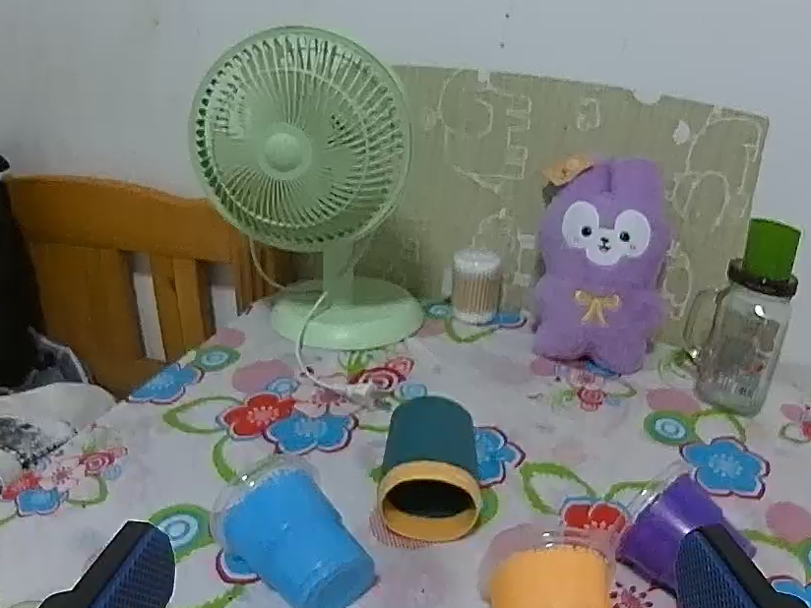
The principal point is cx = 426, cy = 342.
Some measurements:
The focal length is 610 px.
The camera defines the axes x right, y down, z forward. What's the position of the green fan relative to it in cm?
[-10.8, -20.5, 49.1]
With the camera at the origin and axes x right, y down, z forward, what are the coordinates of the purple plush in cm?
[18.4, -13.2, 58.7]
